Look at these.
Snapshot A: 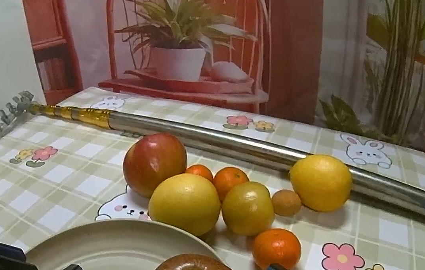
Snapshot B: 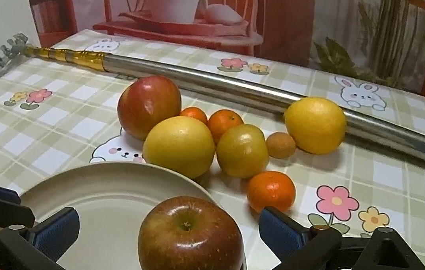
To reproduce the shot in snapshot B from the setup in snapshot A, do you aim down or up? down
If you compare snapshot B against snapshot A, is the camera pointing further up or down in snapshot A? up
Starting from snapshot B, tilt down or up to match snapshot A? up
